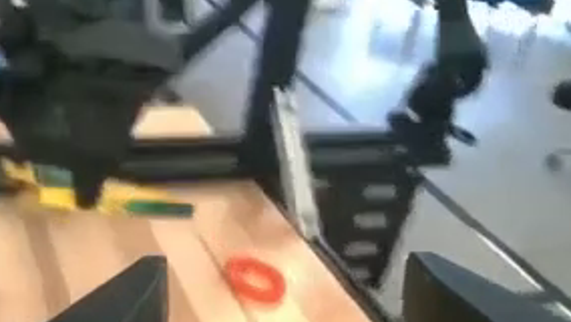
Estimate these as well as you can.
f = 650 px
The surface at 338,101 is at a depth of 10.2 ft.
The range from the camera to the surface at 495,137 is 11.3 ft.
Looking through the camera, the surface at 49,264 is about 1.7 ft away.
